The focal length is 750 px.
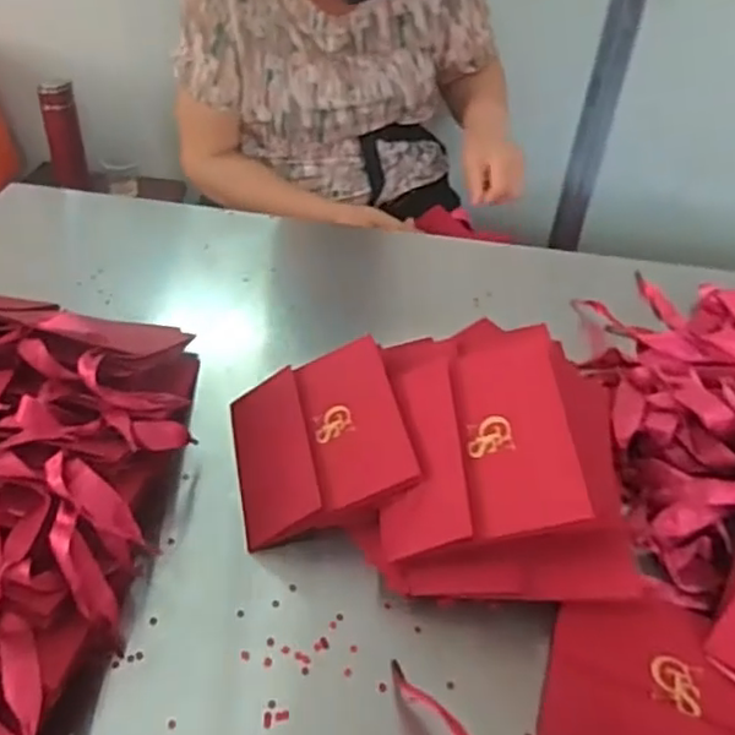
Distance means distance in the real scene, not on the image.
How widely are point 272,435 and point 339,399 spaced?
0.208ft

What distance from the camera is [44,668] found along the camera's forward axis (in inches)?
17.53

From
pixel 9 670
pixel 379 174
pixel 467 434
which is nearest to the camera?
pixel 9 670

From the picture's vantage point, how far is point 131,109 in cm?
134.7

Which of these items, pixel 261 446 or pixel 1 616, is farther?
pixel 261 446

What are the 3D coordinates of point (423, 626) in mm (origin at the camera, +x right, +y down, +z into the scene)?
(31, 167, 545)

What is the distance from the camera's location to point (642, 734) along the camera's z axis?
1.663 feet

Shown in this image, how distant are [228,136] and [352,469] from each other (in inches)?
25.98

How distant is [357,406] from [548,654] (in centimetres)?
20.3

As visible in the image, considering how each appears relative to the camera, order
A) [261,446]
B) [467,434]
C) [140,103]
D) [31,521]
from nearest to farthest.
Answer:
[31,521] → [467,434] → [261,446] → [140,103]

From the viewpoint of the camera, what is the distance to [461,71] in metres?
1.10

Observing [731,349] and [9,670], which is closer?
[9,670]

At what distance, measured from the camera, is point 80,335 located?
57.4 centimetres

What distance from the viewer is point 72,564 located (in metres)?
0.48

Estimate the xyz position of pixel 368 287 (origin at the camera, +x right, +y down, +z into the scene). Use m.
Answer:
(-0.006, -0.112, 0.987)

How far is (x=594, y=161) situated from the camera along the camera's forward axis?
1362 millimetres

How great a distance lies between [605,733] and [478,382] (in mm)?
221

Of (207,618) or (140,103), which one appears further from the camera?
(140,103)

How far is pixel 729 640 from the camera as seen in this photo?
0.54 metres

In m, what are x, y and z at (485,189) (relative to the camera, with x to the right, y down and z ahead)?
(0.149, -0.243, 1.001)

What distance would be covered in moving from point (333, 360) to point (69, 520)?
0.24 metres

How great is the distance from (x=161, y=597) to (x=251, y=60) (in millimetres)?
696

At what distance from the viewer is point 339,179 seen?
1.07 metres
